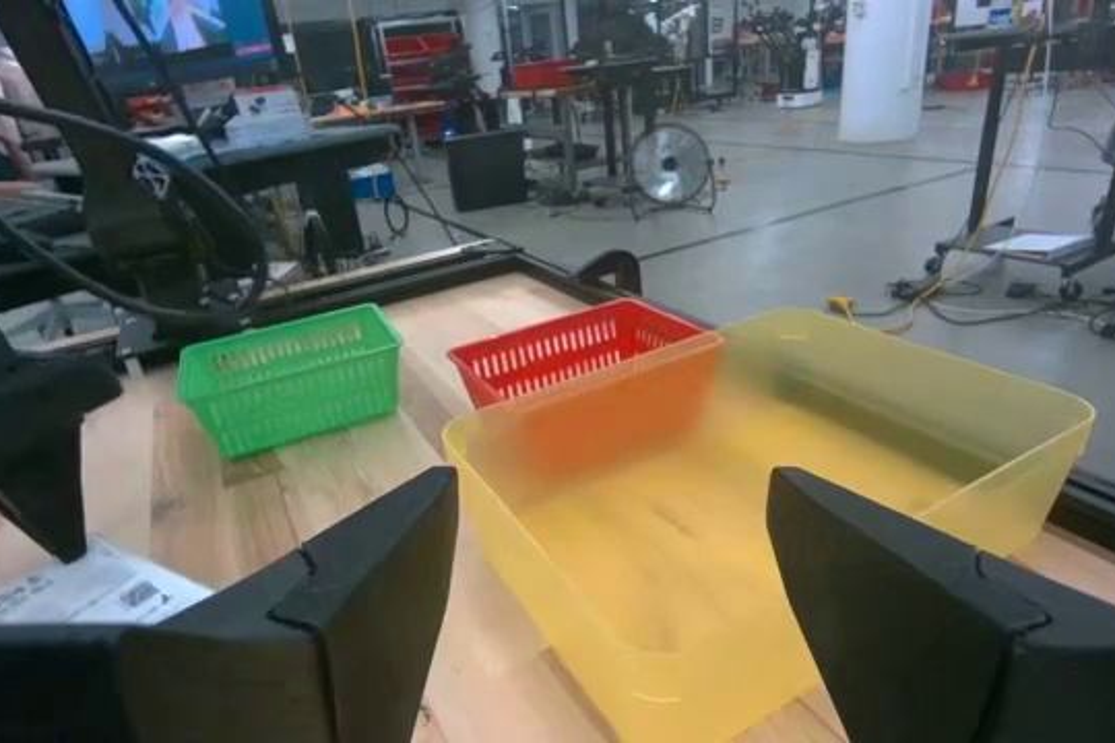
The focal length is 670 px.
**left or right: which way should the green basket located at column 281, row 382 move to be centred horizontally in the shot?**
right

**the spot where the green basket located at column 281, row 382 is: what camera-relative move (left/right, up/down, forward/back) gets the yellow plastic bin located at column 624, row 543 there? In centimetres, please.**
left 22.3, then up 8.2, then forward 11.3

**Given a 9 centimetres finger opening, is the green basket located at column 281, row 382 too wide? Reply YES or NO.**
YES

